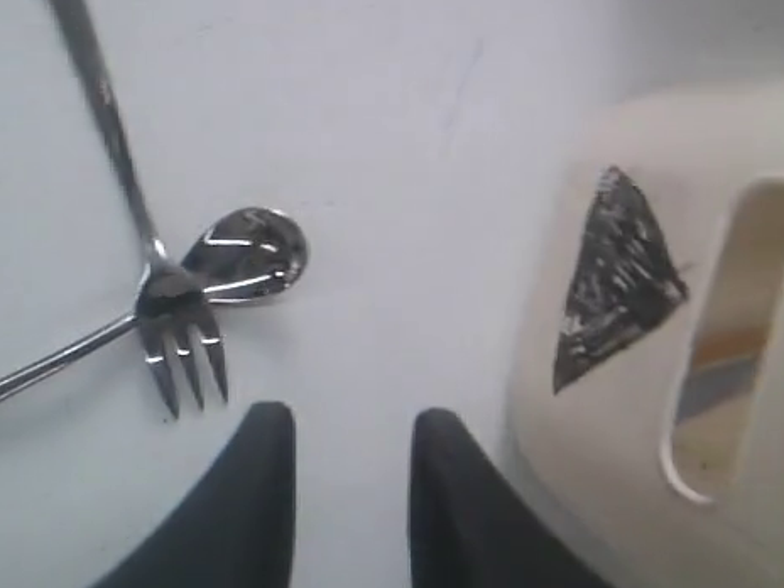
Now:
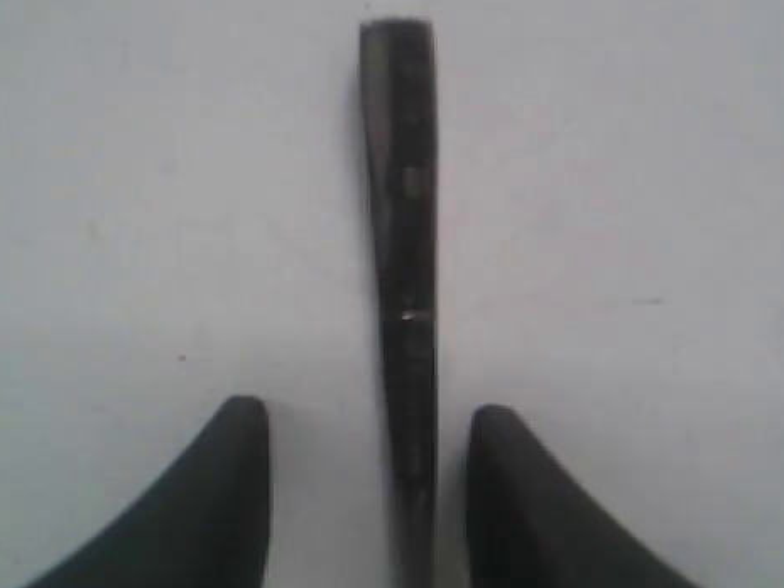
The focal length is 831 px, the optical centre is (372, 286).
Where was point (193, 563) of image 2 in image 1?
on the gripper
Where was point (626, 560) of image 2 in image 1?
on the gripper
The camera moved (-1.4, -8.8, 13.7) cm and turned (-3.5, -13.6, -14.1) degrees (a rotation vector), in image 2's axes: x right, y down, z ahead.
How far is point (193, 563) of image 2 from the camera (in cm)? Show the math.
Same point in image 1: it moves with the camera, so can't triangulate
Estimated depth ~ 7.8 cm
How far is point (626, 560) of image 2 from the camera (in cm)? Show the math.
Same point in image 1: it moves with the camera, so can't triangulate
Estimated depth ~ 8.1 cm
